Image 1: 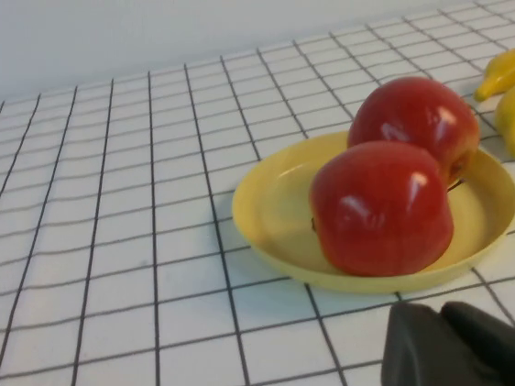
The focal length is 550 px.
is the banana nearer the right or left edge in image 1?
right

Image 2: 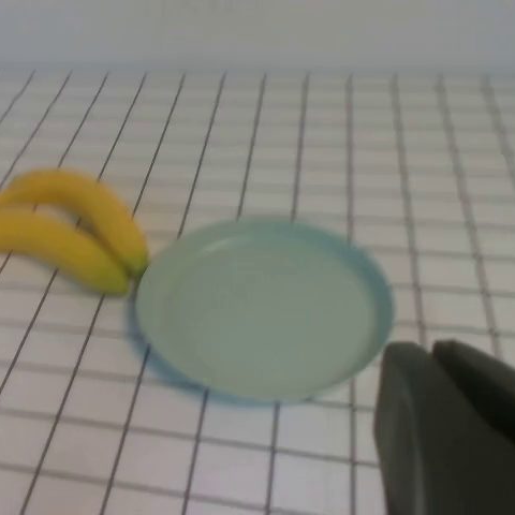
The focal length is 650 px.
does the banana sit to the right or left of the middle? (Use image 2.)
left

